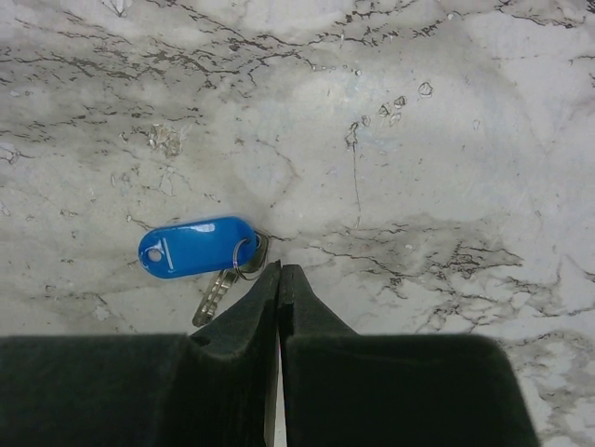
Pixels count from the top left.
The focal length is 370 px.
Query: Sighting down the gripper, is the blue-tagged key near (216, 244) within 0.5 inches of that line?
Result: No.
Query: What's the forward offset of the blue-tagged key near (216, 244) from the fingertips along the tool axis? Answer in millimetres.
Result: Projected onto the approach axis, the distance from the fingertips to the blue-tagged key near (216, 244) comes to 9 millimetres.
